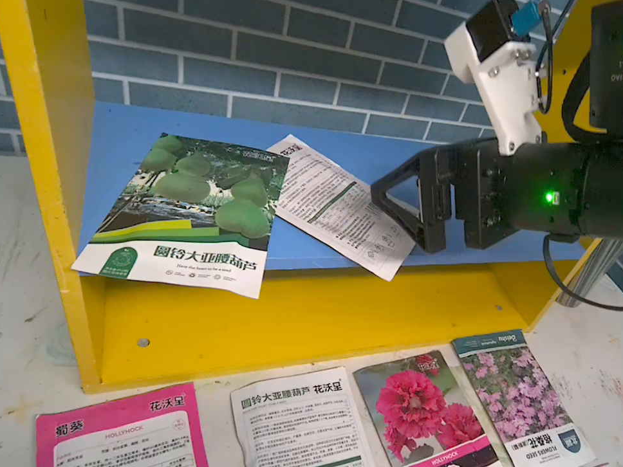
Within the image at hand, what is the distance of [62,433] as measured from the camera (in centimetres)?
37.6

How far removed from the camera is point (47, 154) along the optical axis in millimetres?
269

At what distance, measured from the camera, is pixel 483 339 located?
1.688ft

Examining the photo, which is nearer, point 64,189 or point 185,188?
point 64,189

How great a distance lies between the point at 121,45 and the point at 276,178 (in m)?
0.293

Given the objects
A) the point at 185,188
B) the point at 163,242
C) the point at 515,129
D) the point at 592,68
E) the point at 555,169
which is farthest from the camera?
the point at 185,188

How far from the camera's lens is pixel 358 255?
0.368 metres

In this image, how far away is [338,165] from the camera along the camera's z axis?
1.504ft

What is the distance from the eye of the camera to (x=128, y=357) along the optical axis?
42.4 centimetres

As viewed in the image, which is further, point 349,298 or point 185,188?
point 349,298

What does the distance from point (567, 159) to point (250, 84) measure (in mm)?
497

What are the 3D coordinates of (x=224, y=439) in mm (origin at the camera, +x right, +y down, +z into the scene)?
(-71, 167, 388)

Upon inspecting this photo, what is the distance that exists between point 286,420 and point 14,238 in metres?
0.333

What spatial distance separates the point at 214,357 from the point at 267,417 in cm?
7.6

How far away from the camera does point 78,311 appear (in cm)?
34.3

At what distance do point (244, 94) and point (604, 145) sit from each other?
0.521 m

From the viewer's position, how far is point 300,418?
408mm

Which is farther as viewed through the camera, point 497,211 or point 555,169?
point 497,211

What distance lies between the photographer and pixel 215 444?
1.262 feet

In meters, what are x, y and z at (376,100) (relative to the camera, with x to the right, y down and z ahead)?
(0.111, -0.201, 0.715)

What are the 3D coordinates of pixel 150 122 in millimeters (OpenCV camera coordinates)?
(-139, -93, 441)

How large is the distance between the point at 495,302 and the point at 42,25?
0.529 meters

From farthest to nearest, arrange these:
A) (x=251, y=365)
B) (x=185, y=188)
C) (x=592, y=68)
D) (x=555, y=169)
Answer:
(x=251, y=365) → (x=185, y=188) → (x=555, y=169) → (x=592, y=68)
